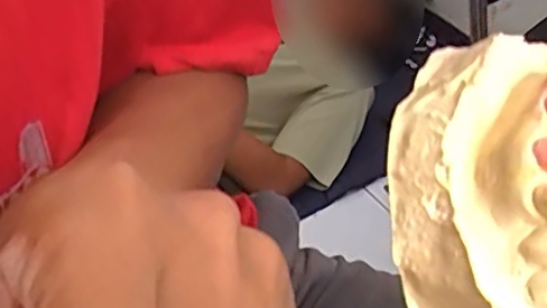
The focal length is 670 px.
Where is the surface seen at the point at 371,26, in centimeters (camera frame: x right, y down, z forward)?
(23.8, -30.6, 161.4)

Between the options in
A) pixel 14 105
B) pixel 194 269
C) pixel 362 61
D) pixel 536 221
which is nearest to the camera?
pixel 536 221

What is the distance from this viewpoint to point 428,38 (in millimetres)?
1623

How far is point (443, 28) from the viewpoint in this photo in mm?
1599

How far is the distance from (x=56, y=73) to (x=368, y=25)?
141.9cm

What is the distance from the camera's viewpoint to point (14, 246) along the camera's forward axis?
11.7 cm

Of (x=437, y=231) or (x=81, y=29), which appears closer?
(x=437, y=231)

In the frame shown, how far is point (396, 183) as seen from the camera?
0.117m

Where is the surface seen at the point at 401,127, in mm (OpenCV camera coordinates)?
(23, -5, 118)

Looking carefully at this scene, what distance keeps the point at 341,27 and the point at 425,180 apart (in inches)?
62.01

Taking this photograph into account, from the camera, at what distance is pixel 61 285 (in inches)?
4.27

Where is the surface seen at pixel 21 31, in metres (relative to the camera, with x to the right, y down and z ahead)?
(-0.087, -0.042, 0.244)

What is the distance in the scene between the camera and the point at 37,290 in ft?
0.364

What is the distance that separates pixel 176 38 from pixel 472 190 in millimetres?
244

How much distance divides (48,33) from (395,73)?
1399 mm

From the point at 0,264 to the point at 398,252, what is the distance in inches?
2.73

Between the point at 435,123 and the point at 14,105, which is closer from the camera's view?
the point at 435,123

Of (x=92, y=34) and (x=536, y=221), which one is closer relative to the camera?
(x=536, y=221)

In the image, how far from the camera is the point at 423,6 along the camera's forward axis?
5.158 feet

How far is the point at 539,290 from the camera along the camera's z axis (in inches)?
3.94

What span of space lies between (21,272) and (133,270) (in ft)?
0.060

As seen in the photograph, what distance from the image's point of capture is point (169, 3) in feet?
1.032

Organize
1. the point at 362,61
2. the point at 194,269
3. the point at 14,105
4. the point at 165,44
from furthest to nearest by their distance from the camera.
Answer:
the point at 362,61, the point at 165,44, the point at 14,105, the point at 194,269
